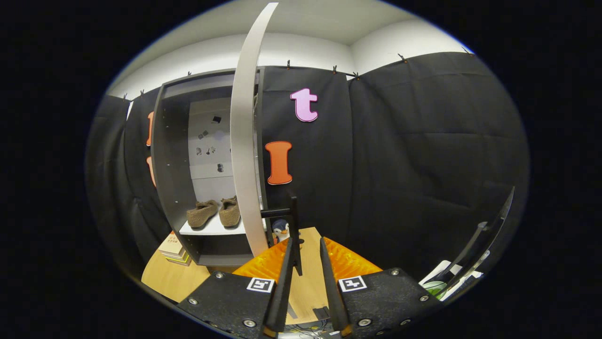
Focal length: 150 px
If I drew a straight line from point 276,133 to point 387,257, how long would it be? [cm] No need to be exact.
118 centimetres
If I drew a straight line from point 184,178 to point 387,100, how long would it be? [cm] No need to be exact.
117 centimetres
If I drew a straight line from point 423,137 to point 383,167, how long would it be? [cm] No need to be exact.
34 centimetres
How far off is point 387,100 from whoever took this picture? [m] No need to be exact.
0.73 metres
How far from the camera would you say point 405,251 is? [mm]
686 millimetres
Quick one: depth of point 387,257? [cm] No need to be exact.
80 centimetres
